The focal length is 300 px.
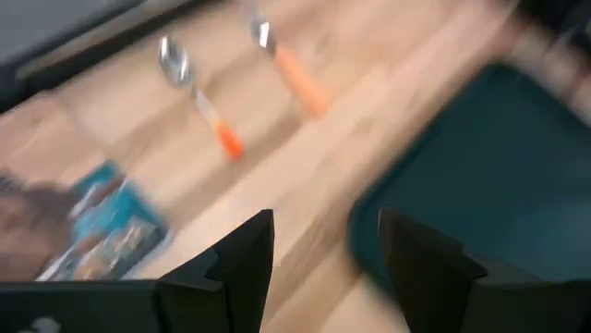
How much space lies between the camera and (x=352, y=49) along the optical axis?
45.1 centimetres

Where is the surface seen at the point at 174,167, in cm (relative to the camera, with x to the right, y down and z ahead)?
(-14.4, -0.2, 34.4)

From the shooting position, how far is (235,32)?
0.42 meters

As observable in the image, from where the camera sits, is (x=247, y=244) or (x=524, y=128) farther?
(x=524, y=128)

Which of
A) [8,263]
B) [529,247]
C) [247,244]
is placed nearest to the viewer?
[247,244]

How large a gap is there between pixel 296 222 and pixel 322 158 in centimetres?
8.9

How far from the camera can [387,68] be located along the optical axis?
1.476 feet

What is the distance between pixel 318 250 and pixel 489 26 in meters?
0.50

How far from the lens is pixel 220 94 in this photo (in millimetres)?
386

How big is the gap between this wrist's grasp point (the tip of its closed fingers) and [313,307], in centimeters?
24.8

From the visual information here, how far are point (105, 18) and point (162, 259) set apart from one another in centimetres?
32.5

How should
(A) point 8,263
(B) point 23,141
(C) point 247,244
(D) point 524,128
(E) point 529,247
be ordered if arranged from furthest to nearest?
(D) point 524,128 → (E) point 529,247 → (B) point 23,141 → (A) point 8,263 → (C) point 247,244

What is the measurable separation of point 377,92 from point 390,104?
0.03 metres

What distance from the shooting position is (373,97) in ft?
1.41

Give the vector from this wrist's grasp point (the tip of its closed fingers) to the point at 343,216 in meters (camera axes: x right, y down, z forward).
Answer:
(0.045, 0.038, 0.252)

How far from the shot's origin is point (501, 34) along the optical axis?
1.708 ft

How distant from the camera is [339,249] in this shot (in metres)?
0.35

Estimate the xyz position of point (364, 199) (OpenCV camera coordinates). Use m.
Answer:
(0.079, 0.036, 0.360)

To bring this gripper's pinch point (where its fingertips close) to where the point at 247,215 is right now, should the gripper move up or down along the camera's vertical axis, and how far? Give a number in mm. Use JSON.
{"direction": "down", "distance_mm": 34}

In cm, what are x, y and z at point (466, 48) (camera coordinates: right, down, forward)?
(28.1, -20.2, 49.5)

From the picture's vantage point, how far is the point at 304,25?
44.9 cm

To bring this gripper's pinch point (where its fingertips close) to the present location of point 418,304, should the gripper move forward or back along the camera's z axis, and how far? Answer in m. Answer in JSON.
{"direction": "back", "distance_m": 0.031}

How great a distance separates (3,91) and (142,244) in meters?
0.23

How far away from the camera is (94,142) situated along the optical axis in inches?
13.25

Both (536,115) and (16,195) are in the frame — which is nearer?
(16,195)

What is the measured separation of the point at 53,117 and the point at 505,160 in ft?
1.92

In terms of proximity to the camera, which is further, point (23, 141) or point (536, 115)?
point (536, 115)
